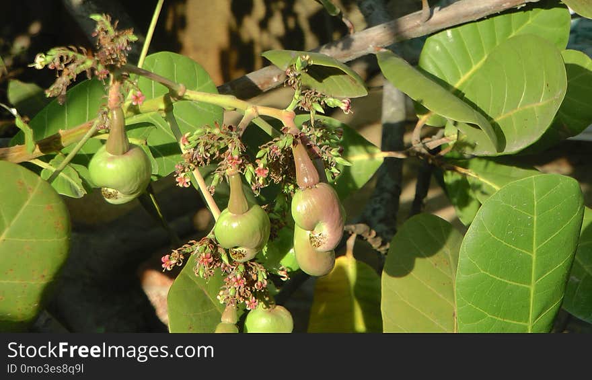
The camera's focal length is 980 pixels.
the flower cluster near (87, 59) z distance from camera: 52.7 cm
distance camera to the green leaf near (519, 256): 64.5 cm
farther from camera (pixel (581, 64) vs pixel (517, 196)): pixel (581, 64)
the immature cashew fruit near (314, 217) → the flower cluster near (87, 59) length: 15.1 cm
the immature cashew fruit near (314, 217) range from camera: 54.7 cm
pixel (436, 238) depth estimate: 75.5 cm
